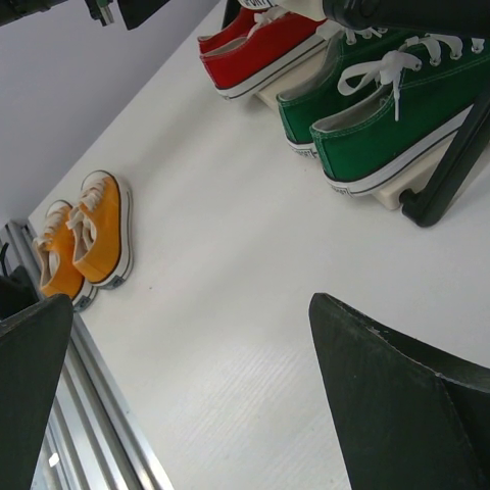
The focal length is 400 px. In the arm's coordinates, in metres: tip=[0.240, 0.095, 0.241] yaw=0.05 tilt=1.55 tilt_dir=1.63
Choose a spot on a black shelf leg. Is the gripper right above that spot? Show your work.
Black shelf leg: at (426, 206)
Going straight down, the gripper lands at: (352, 436)
Gap right in the image ≈ 0.109 m
Gap up in the image ≈ 0.160 m
Image right, in the arm's axes = (cos(yaw), sin(yaw)) = (cos(0.05), sin(0.05)) = (0.999, 0.050)
Image up, in the arm's axes = (-sin(yaw), cos(yaw)) = (-0.050, 0.999)
Move = gap right · image right + gap up · image up = 0.109 · (0.999, 0.050) + 0.160 · (-0.050, 0.999) = (0.101, 0.165) m
Target = tip + move = (0.240, 0.095) + (0.101, 0.165) = (0.341, 0.260) m
Length of the move = √(0.101² + 0.165²) = 0.193 m
Lined up (within 0.02 m)? 0.193 ≥ 0.02, so no
